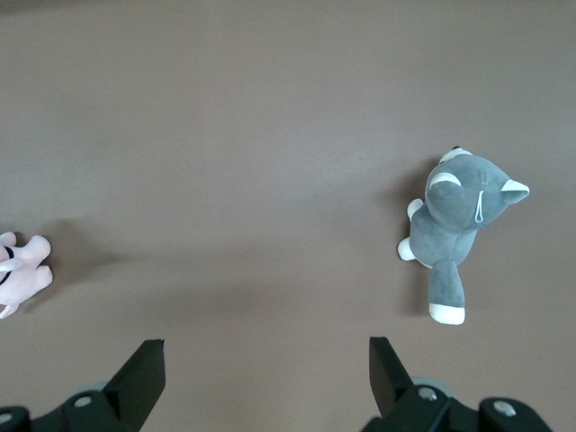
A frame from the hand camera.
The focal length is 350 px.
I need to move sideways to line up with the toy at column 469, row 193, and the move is 263 millimetres to the right.
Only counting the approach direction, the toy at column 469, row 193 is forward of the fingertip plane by 324 millimetres.
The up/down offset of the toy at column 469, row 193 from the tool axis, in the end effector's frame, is 56 millimetres up.
